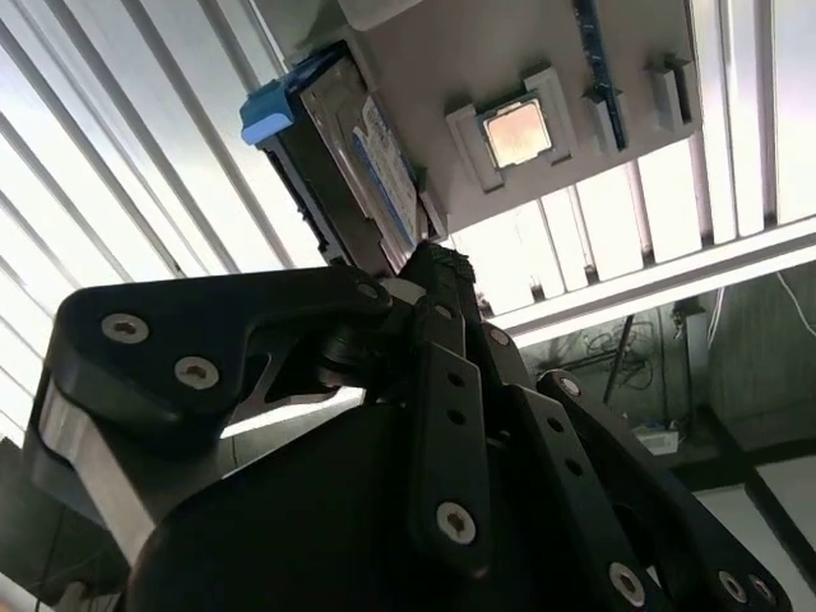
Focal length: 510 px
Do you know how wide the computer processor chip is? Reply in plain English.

Around 34 mm across.

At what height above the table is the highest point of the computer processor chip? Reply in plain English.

Its top is 22 mm up.

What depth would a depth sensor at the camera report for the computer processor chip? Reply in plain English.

Approximately 292 mm.

